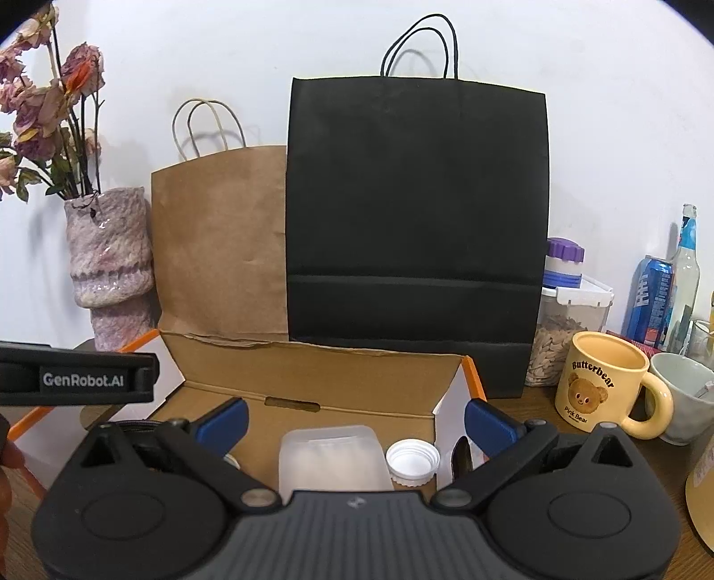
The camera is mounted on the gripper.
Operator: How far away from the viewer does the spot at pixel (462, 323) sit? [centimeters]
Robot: 31.5 centimeters
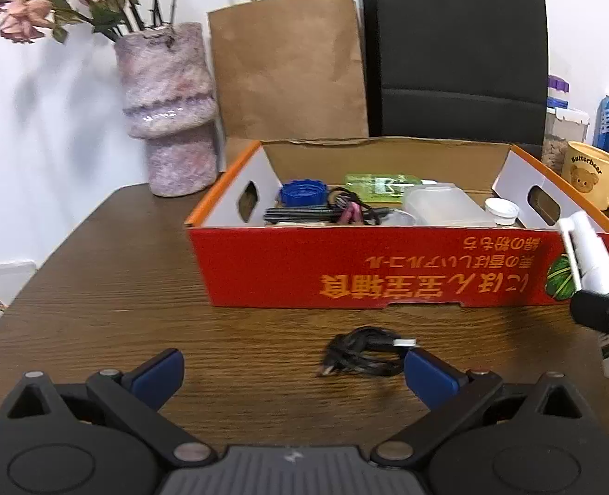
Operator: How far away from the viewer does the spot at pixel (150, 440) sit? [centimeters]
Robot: 5.8 centimeters
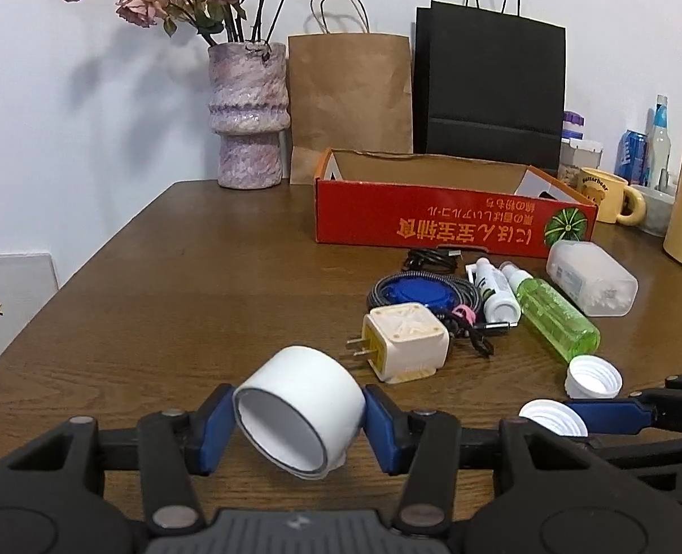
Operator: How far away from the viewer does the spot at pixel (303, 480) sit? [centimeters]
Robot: 18.4 centimeters
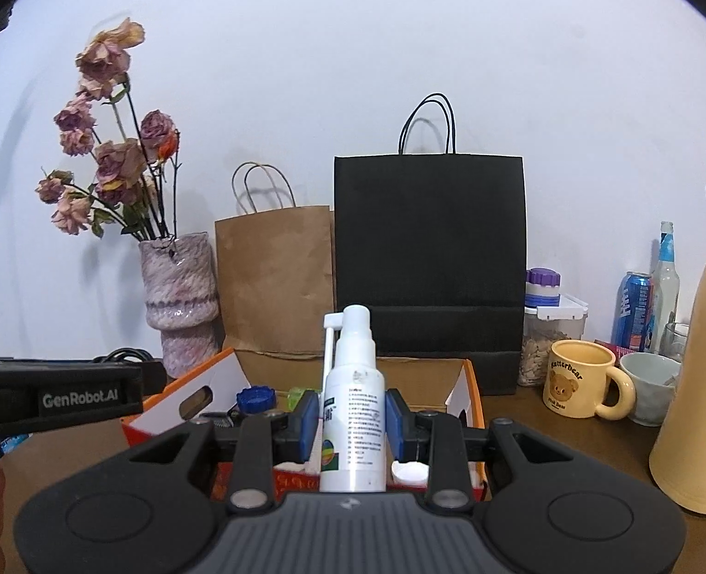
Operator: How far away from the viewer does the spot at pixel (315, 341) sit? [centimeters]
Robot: 50.4 centimeters
